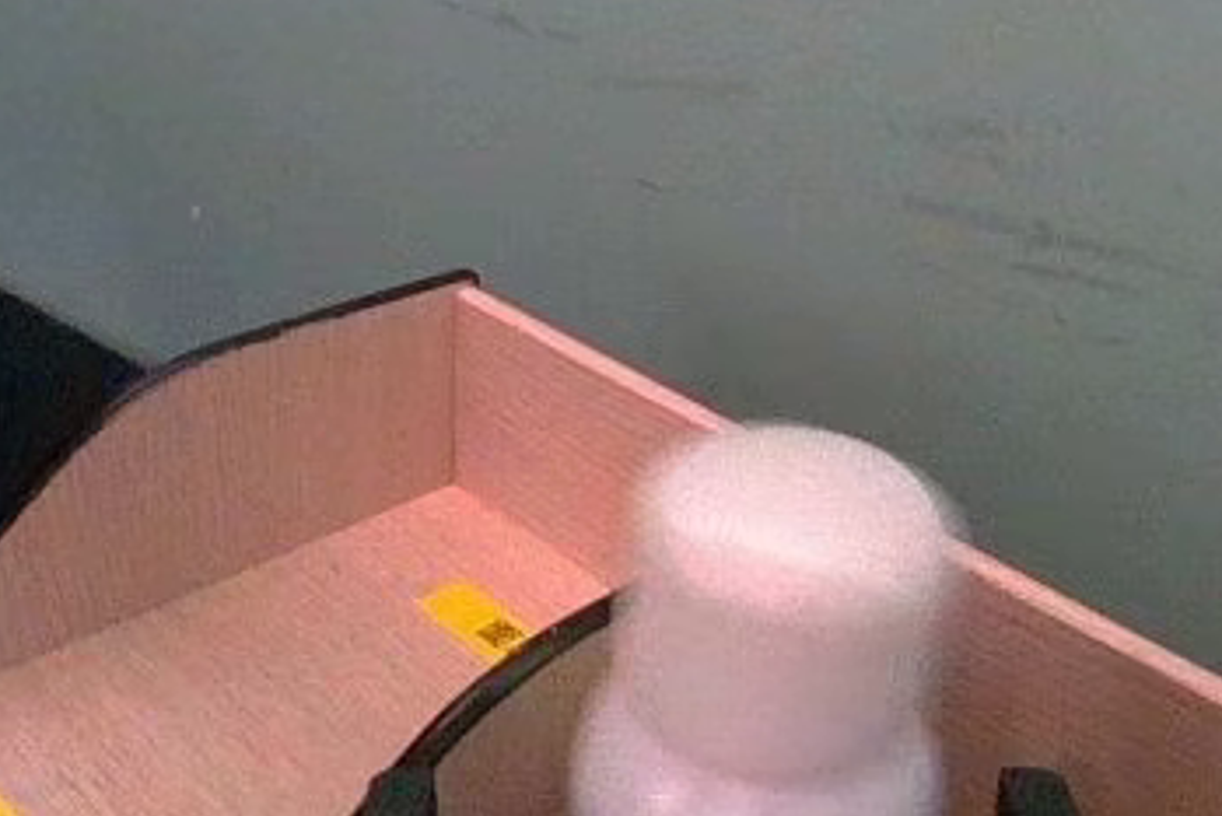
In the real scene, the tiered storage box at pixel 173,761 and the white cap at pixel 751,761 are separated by 15.2 cm, point to point.
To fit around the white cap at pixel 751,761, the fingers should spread 3.2 cm.
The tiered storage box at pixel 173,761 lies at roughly 25.6 cm from the camera.
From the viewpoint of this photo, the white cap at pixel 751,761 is 14.4 cm away.
